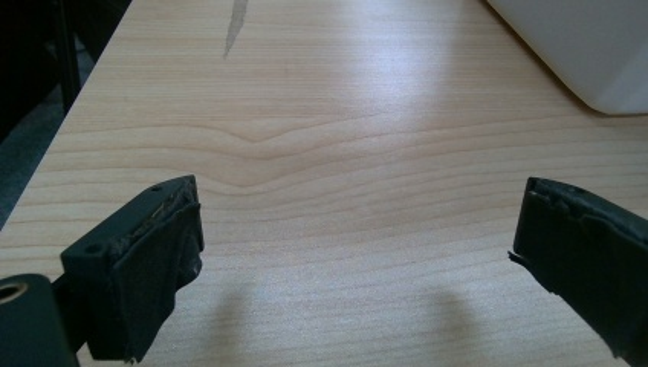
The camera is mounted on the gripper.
the spot at column 610, row 90 depth from viewpoint - 14.8 centimetres
more distant: the spot at column 170, row 344 or the spot at column 604, row 38 - the spot at column 604, row 38
camera range gap the spot at column 573, row 175 over the spot at column 579, row 302 - 6.8 centimetres
the spot at column 32, row 230 distance to camera - 11.7 centimetres
measured depth of the spot at column 286, row 173 - 13.6 centimetres
est. distance the spot at column 170, row 344 to the spot at column 573, row 175 - 16.6 centimetres
